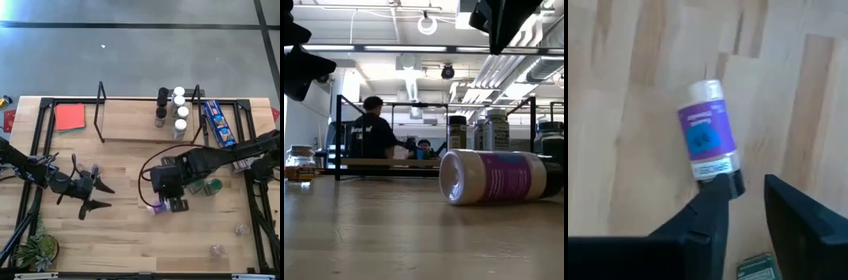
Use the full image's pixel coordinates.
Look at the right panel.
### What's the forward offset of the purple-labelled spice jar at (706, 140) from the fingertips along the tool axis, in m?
0.112

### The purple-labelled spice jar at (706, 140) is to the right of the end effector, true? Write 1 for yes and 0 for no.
0

